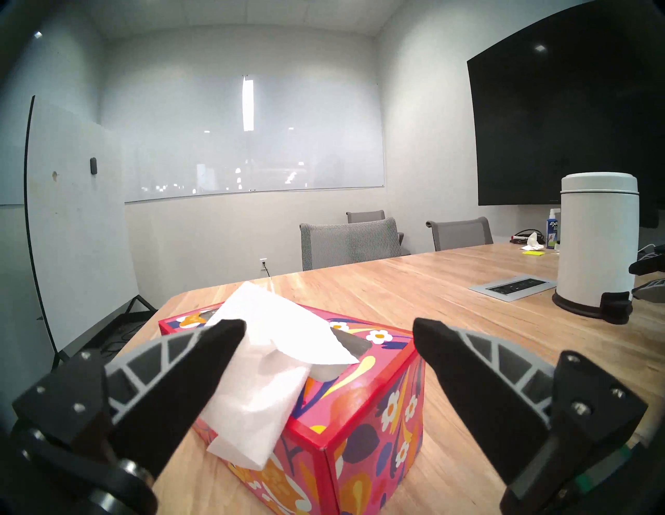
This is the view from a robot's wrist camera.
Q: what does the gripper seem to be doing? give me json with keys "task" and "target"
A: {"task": "reaching in to pull out or grab something", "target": "white tissue sticking out of the box"}
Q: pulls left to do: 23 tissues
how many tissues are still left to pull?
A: 23 tissues
Q: How far away does the tissue box at pixel (360, 414) sit from the point where this was shot in centimeters?
A: 11.9 cm.
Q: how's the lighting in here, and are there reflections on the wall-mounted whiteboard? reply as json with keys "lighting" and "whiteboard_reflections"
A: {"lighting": "bright indoor", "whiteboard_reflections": true}
Q: Pixel (420, 420) vs pixel (330, 411), which is nearer the lens?
A: Pixel (330, 411).
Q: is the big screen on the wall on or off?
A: the screen looks off, it's just dark.
Q: So how far away from us is pixel (472, 240) in this picture in centimeters?
A: 136.8 cm.
